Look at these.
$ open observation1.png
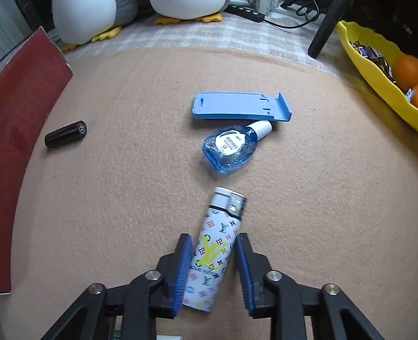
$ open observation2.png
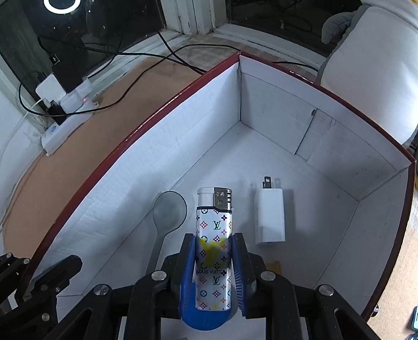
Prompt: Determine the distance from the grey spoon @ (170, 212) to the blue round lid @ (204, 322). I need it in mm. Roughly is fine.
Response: 112 millimetres

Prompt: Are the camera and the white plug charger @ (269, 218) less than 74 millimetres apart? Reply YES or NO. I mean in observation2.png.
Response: NO

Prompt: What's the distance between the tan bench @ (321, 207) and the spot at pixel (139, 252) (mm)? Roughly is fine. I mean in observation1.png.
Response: 137 millimetres

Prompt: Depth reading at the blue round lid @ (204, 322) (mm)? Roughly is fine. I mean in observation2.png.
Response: 131 millimetres

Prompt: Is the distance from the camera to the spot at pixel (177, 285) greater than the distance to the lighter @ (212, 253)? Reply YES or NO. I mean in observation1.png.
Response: NO

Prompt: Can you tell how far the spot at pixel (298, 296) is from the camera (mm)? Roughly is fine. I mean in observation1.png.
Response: 58 millimetres

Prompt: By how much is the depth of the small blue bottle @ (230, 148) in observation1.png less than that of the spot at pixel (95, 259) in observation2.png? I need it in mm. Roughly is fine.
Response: 31 millimetres

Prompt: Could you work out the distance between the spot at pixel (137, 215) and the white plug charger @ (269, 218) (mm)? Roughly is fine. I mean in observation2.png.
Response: 128 millimetres

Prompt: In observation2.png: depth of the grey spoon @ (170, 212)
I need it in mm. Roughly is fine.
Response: 185 millimetres

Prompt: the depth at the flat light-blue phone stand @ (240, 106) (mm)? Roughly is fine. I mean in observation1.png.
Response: 146 millimetres

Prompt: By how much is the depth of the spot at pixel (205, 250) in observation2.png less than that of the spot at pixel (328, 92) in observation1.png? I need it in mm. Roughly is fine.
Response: 59 millimetres

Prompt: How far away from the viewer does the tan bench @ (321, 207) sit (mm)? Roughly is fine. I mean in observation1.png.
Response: 127 millimetres

